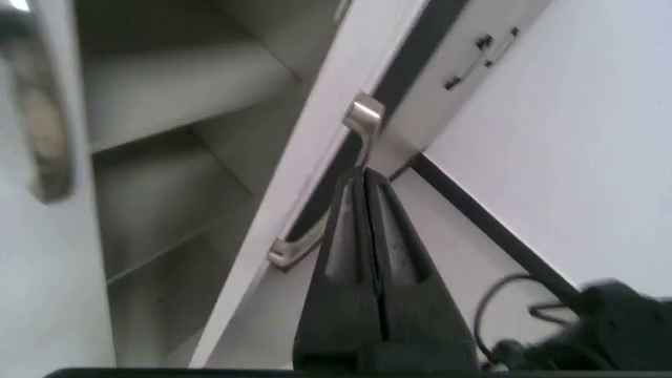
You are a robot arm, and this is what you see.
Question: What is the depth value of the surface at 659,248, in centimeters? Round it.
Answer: 84 cm

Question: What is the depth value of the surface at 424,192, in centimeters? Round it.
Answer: 117 cm

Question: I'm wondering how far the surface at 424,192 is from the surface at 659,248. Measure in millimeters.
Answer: 627 mm

